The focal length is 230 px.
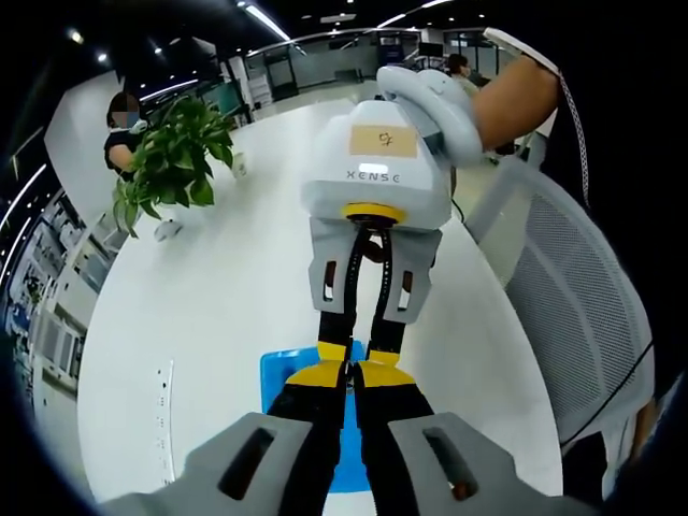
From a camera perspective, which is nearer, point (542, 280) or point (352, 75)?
point (542, 280)

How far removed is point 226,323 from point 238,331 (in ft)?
0.109

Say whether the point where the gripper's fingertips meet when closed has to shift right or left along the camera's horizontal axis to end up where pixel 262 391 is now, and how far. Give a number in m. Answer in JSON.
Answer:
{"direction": "left", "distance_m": 0.097}

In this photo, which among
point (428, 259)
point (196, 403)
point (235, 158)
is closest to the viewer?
point (428, 259)

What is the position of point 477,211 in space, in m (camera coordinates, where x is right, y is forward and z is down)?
(0.234, 0.356, -0.087)

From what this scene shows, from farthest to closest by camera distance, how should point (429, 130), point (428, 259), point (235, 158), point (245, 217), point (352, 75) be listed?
point (352, 75), point (235, 158), point (245, 217), point (428, 259), point (429, 130)

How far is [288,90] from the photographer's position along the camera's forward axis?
4562mm

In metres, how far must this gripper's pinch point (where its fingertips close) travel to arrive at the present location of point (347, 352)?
0.034

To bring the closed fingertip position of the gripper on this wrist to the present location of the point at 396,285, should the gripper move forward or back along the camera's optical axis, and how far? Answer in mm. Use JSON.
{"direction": "forward", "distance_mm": 27}

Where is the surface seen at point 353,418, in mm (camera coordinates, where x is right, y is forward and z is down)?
(6, 217, 186)

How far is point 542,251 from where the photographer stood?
256 millimetres

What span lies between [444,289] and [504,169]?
0.743ft

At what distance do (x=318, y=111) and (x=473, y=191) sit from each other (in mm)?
1334

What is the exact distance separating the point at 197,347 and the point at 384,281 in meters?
0.347

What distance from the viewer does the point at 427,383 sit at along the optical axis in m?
0.233

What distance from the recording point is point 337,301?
14.9 centimetres

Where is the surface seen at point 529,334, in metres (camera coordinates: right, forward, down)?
(0.297, 0.269, 0.124)

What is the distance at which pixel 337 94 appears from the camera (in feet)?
12.939

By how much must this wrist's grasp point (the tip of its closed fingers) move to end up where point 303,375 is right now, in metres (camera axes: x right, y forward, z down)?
(-0.023, -0.026, -0.007)

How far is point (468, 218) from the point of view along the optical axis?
381 millimetres

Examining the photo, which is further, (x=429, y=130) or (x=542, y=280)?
(x=542, y=280)

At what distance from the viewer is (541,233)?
0.256 m

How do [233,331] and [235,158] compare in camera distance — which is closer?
[233,331]

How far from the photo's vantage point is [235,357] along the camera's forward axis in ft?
0.943

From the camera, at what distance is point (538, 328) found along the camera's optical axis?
25.2 cm

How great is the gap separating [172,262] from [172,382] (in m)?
0.322
